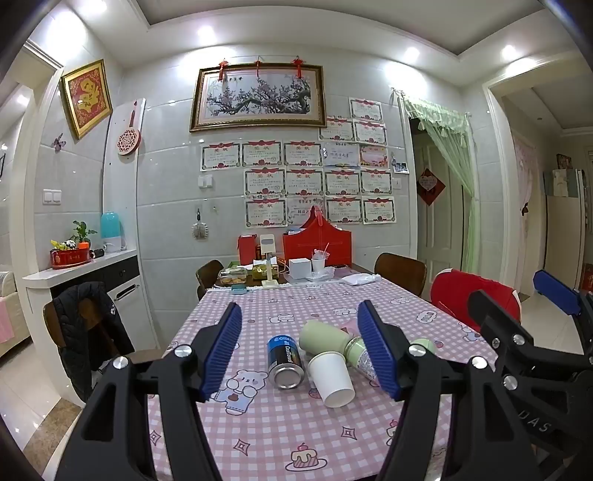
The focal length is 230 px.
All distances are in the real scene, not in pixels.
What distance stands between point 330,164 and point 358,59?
1.114 meters

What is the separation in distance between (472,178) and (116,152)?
3194 mm

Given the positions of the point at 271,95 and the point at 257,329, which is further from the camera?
the point at 271,95

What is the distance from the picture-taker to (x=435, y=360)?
0.220ft

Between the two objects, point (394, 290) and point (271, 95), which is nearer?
point (394, 290)

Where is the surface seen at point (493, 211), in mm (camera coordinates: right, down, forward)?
(1947, -360, 1649)

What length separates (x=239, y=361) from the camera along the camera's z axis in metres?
0.466

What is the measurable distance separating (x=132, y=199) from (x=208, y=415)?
5.259ft

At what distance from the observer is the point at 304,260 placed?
1.184 m

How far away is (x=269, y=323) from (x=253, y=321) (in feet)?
0.177

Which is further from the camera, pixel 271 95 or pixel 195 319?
pixel 271 95

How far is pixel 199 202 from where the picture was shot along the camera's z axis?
1437mm

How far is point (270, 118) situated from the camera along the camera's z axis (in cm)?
142.1

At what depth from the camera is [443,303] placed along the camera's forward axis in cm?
81.8

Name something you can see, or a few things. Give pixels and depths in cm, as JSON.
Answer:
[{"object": "white paper cup", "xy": [330, 378], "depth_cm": 33.4}, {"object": "pink checked tablecloth", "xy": [281, 437], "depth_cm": 25.7}]

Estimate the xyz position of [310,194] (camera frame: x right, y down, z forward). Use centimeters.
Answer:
(8.5, -36.2, 154.7)

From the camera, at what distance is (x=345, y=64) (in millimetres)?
1444

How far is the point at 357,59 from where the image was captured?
1.450m
